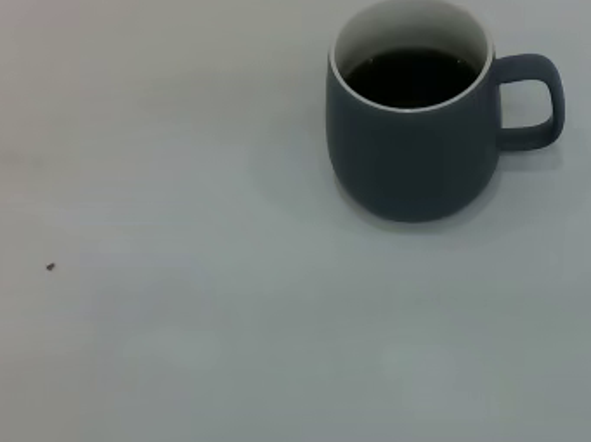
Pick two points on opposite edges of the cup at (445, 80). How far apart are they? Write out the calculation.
Real span ≈ 11.1 cm
Edges: (445, 2), (445, 217)
Span in pixels = 217 − 2 = 215 px
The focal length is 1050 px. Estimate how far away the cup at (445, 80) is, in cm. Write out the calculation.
Distance = focal length × real span / span in pixels = 1050 × 11.1 / 215 = 54.2 cm
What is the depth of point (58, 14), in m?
0.655
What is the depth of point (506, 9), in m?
0.658
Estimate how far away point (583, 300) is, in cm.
55.6
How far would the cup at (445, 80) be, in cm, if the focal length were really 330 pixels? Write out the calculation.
Distance = focal length × real span / span in pixels = 330 × 11.1 / 215 = 17.0 cm
